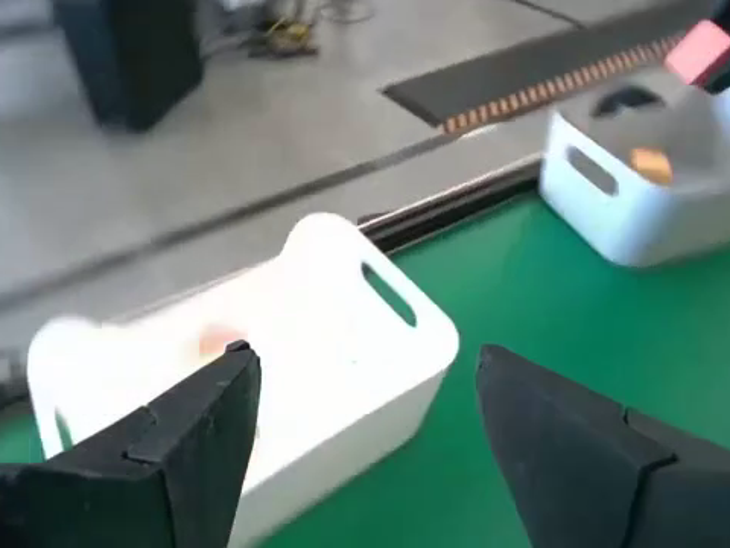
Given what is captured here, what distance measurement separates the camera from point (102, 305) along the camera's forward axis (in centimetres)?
140.3

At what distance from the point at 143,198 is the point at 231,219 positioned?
1.225 ft

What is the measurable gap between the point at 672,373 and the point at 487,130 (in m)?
1.942

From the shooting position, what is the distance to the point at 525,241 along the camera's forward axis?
0.436 meters

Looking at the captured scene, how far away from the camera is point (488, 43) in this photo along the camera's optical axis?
2744 millimetres

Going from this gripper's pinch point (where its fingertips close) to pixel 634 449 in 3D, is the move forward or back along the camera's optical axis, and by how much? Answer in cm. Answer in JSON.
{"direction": "back", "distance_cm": 4.5}

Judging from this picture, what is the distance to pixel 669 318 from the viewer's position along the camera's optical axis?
38.1cm

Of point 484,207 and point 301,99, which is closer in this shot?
point 484,207

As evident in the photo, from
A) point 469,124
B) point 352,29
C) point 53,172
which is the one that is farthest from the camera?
point 352,29

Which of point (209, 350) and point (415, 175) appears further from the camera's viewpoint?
point (415, 175)

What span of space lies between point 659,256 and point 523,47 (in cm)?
267.1

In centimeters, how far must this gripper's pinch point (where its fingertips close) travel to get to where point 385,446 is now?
19.4

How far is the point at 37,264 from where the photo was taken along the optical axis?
151.1 cm

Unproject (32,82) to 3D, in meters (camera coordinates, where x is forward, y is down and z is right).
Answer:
(2.366, -0.974, -1.694)

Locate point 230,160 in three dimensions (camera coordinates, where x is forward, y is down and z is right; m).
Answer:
(1.950, -0.456, -0.545)

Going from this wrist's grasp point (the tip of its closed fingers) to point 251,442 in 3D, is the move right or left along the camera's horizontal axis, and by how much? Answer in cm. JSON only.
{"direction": "left", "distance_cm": 2.4}

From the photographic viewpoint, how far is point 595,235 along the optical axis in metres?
0.414

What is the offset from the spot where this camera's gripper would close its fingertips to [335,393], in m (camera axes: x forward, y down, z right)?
(0.204, 0.056, -0.021)

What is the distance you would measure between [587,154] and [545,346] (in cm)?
15.6

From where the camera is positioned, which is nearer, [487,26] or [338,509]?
[338,509]

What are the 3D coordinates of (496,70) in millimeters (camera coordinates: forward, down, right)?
(2515, -1012, 649)

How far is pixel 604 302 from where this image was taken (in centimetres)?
39.0

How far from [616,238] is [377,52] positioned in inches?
101.19

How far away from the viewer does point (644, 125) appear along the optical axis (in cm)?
49.0

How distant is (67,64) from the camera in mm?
2503

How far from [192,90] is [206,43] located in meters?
0.483

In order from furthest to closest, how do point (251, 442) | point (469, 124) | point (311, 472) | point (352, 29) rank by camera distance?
1. point (352, 29)
2. point (469, 124)
3. point (311, 472)
4. point (251, 442)
